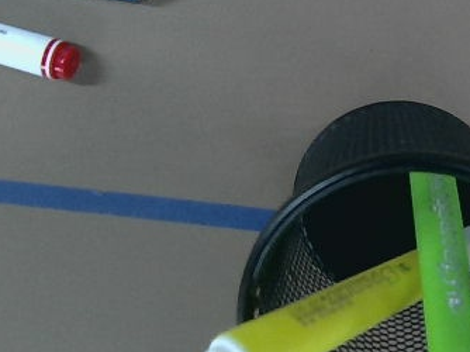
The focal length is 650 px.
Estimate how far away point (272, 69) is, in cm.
25.2
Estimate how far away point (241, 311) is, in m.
0.166
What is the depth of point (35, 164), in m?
0.266
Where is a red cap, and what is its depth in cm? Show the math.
Location: (61, 62)
Opposite edges: (61, 41), (61, 79)
Span in the image = 79 - 41 = 38 px
Physical span ~ 1.4 cm
Depth = focal length * physical span / span in the image = 650 * 1.4 / 38 = 23.9 cm
